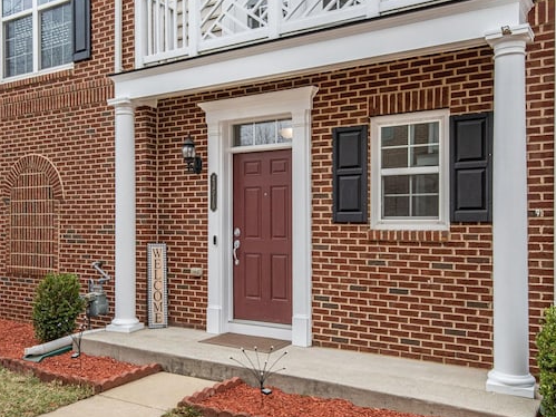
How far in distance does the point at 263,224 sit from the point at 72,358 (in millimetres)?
2545

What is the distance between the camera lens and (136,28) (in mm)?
6286

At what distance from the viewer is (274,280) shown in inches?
236

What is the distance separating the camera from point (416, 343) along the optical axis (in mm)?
4997

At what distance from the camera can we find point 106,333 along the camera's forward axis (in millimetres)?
6284

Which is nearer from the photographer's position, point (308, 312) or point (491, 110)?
point (491, 110)

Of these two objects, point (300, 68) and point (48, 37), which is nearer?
point (300, 68)

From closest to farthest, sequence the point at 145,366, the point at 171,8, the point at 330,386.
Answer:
the point at 330,386, the point at 145,366, the point at 171,8

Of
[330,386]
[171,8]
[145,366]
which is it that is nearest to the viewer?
[330,386]

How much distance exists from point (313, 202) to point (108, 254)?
3.02 metres

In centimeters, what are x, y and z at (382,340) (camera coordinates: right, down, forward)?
(104, 131, 518)

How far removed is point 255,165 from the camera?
614 centimetres

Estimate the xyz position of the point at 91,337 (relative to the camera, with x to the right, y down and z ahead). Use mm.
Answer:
(-2130, 1475, 6124)

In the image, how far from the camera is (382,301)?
518 cm

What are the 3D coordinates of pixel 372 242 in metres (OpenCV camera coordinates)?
(0.95, 0.34, 5.23)

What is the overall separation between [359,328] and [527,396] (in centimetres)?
177

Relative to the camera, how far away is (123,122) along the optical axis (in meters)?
6.34

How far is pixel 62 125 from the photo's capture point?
7.41m

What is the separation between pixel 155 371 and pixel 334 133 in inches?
120

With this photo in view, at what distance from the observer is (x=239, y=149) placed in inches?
245

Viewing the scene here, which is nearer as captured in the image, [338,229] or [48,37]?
[338,229]

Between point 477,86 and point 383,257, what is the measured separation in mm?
1835

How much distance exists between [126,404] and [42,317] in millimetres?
2319
